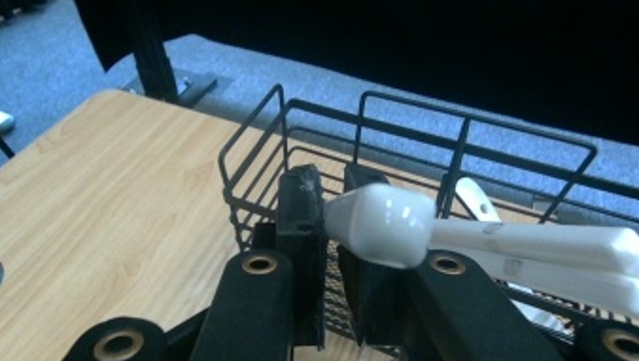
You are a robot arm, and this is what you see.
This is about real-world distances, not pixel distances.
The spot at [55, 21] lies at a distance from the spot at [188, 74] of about 0.8 m.
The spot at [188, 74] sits 1.6 m from the camera.
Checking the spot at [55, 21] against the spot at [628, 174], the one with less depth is the spot at [628, 174].
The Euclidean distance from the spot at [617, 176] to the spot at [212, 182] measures 1.3 m.
